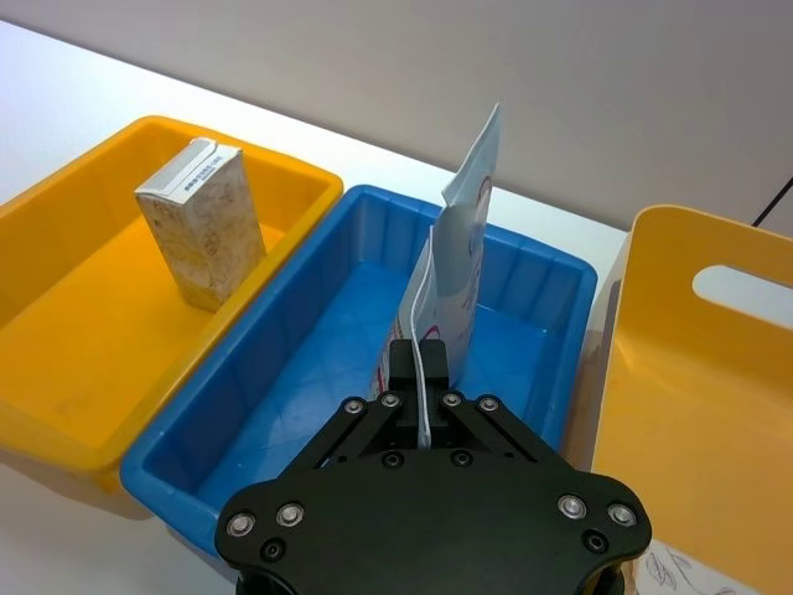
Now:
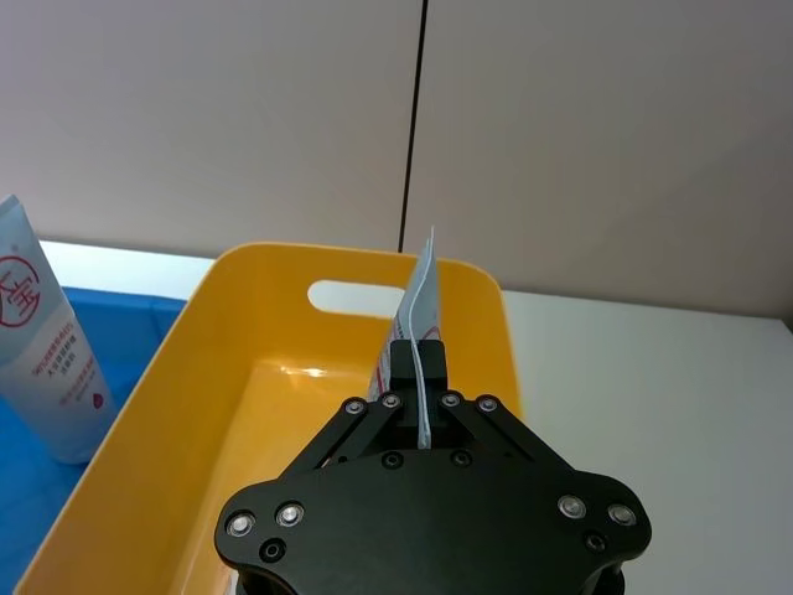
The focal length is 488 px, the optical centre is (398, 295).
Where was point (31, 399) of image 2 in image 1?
[439, 337]
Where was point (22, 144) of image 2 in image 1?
[376, 40]
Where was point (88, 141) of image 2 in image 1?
[448, 46]
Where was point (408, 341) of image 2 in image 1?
on the gripper
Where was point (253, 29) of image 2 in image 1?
out of view
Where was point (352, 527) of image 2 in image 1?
on the gripper
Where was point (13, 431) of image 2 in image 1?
[355, 345]
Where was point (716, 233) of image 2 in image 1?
out of view
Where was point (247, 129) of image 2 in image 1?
[652, 59]
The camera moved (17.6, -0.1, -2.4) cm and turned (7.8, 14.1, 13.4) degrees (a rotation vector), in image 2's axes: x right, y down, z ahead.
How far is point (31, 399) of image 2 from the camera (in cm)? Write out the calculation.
In image 1: (439, 337)
Lens distortion: small
With the camera's turn undone = (439, 337) rotated by (-7.8, -14.1, -13.4) degrees = (336, 409)
Shift in x = 336 - 31 = 305 px
Pixels from centre = 336 - 398 = -62 px
Depth = (focal length * move right - pixels from centre * move ahead) / shift = (488 * 17.6 - (-62) * (-2.4)) / 305 = (8588.8 - 148.8) / 305 = 8440 / 305 = 27.7 cm
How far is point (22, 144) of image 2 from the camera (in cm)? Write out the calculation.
In image 1: (376, 40)
Lens distortion: small
With the camera's turn undone = (376, 40) rotated by (-7.8, -14.1, -13.4) degrees = (206, 133)
Shift in x = 206 - 22 = 184 px
Pixels from centre = 206 - 398 = -192 px
Depth = (focal length * move right - pixels from centre * move ahead) / shift = (488 * 17.6 - (-192) * (-2.4)) / 184 = (8588.8 - 460.8) / 184 = 8128 / 184 = 44.2 cm
